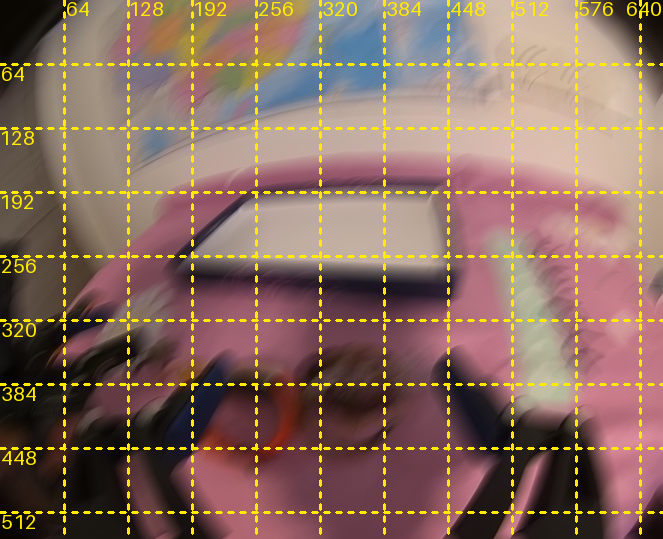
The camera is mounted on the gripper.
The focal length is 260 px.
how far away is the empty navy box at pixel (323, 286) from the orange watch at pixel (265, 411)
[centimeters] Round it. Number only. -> 11
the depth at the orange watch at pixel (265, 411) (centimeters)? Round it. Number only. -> 15
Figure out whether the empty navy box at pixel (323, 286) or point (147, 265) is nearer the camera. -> empty navy box at pixel (323, 286)
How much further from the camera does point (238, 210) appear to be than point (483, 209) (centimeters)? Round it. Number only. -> 8
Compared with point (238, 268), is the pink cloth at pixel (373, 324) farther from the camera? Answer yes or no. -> No.
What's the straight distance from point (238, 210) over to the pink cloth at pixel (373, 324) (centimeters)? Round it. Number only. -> 29
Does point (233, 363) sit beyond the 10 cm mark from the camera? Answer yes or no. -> Yes.
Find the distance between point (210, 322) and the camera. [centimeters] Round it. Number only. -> 22
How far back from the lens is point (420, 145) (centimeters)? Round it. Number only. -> 34
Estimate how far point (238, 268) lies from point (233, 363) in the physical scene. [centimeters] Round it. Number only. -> 9
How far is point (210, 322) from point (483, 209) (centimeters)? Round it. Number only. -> 35
